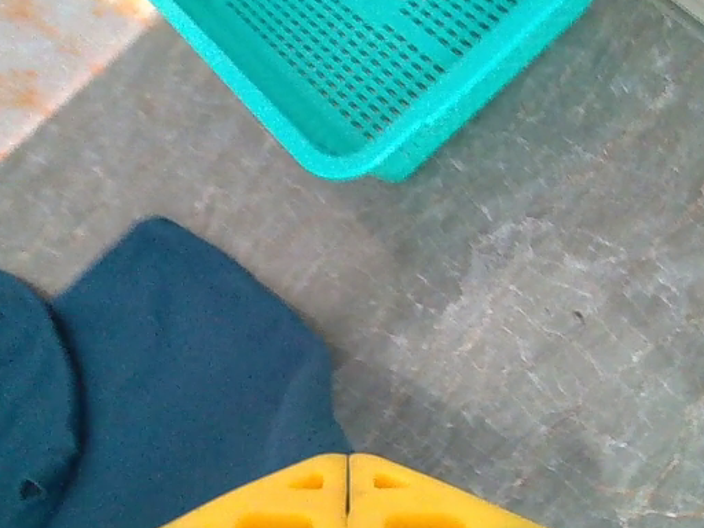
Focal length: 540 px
Input: I need to know which of the spot at pixel (644, 384) and the spot at pixel (147, 194) is farther from the camera.
Output: the spot at pixel (147, 194)
Input: the depth at the basket at pixel (359, 158)?
Output: 0.289 meters
Input: Tell me: the spot at pixel (598, 495) or the spot at pixel (142, 521), which is nearer the camera?
Output: the spot at pixel (598, 495)
